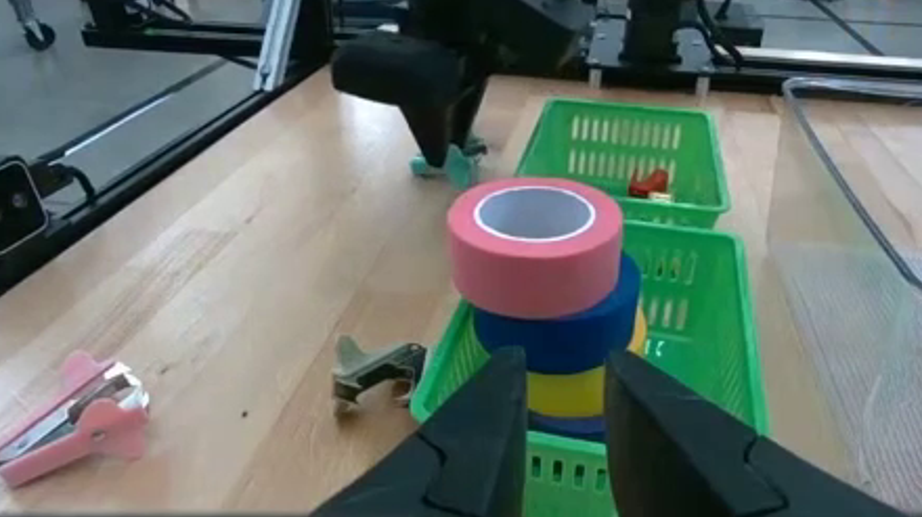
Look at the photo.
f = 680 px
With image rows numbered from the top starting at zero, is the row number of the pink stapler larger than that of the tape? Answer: Yes
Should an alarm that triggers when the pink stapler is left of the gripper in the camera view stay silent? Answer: No
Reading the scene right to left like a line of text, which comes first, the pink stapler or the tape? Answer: The tape
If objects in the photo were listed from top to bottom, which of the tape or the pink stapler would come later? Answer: The pink stapler
